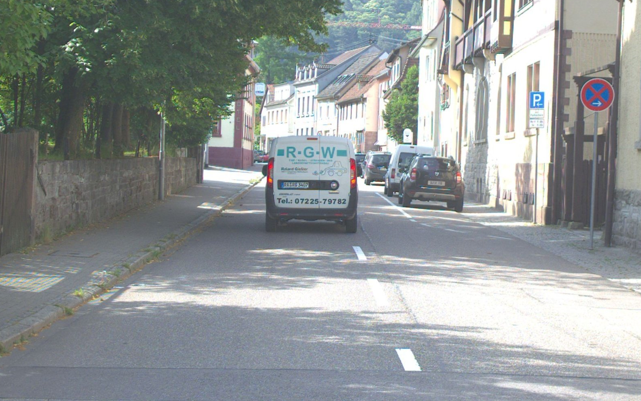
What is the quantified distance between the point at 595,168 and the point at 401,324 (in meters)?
20.2

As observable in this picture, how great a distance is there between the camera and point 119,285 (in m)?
15.0

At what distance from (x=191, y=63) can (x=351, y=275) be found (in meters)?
8.26

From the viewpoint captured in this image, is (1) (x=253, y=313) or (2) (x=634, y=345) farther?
(1) (x=253, y=313)

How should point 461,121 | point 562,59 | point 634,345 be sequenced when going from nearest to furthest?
point 634,345 → point 562,59 → point 461,121

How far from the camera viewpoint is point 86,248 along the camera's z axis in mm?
18285

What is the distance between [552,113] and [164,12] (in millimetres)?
13522

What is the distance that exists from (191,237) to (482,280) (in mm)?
7548

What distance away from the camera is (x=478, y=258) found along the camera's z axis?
67.2ft

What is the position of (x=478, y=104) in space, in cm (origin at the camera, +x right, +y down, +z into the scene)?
(640, -388, 5613)

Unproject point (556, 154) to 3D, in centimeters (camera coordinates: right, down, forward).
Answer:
(584, -113, 3431)

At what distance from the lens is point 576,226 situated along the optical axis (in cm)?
3135

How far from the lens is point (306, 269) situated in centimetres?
1769

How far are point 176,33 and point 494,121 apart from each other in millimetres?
27340

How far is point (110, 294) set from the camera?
14.4m

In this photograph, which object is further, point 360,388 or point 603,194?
point 603,194

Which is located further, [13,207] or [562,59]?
[562,59]

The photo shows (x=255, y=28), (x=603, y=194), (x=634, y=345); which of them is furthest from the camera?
(x=603, y=194)

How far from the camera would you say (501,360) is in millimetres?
10251

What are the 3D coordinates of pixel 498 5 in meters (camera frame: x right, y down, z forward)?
(5.99, -6.49, 46.41)

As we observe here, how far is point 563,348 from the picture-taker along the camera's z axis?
1107 centimetres

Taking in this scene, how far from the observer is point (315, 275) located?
1665cm

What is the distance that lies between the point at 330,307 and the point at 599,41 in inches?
850
